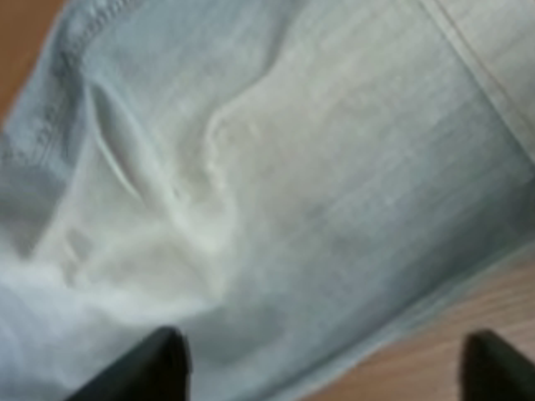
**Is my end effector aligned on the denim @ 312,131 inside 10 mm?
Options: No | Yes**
No

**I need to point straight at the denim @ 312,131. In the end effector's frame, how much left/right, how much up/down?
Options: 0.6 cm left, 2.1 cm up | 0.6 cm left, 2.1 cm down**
0.6 cm left, 2.1 cm down

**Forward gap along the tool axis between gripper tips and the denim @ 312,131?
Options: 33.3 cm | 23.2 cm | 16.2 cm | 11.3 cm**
16.2 cm

